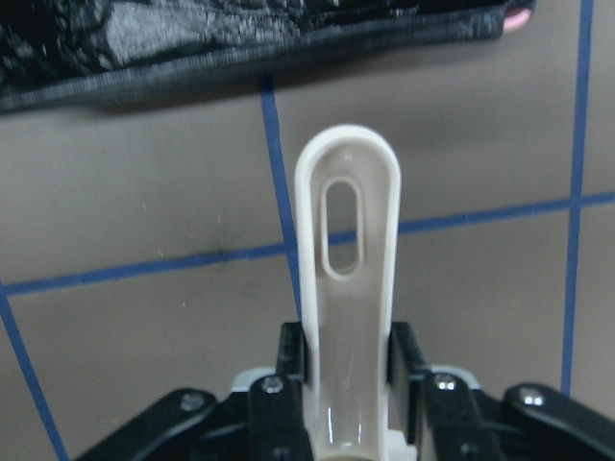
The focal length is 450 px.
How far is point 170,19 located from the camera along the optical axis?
0.944ft

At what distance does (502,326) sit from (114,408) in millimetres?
353

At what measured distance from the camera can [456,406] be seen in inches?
3.73

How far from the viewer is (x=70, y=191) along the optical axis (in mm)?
338

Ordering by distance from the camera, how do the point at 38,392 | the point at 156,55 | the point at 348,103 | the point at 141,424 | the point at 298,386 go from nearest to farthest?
the point at 141,424 < the point at 298,386 < the point at 156,55 < the point at 348,103 < the point at 38,392

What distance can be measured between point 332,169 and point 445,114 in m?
0.230

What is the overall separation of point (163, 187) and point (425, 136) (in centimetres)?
20.4

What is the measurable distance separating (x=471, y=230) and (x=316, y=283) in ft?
0.824

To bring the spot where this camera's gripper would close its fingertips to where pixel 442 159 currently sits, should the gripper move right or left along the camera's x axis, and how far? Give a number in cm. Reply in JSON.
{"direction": "right", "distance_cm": 8.9}

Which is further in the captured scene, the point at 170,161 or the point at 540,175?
the point at 540,175

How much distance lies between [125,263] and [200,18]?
0.635ft

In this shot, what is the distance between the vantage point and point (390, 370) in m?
0.144

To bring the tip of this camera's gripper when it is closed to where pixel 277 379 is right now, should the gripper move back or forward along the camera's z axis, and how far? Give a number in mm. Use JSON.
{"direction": "back", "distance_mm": 50}

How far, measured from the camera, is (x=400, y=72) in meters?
0.331

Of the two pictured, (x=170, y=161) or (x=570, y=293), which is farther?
(x=570, y=293)

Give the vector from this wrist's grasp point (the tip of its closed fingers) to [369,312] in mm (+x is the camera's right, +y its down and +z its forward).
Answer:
(8, -9, 3)

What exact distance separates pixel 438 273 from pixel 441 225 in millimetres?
43

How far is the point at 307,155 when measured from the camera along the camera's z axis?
13.6 cm

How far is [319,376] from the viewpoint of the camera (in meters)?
0.172

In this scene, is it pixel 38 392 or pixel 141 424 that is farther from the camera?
pixel 38 392

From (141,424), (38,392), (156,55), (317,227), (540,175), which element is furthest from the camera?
(38,392)

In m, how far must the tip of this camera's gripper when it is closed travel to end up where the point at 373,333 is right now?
0.011

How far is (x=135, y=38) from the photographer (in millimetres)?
288

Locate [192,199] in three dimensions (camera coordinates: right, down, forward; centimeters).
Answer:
(-9.4, -2.3, 34.7)

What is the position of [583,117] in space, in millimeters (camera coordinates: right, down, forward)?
(211, -88, 352)

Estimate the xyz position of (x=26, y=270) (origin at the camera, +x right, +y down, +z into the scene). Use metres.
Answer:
(-0.228, 0.032, 0.354)

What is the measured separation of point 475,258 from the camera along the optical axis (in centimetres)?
38.1
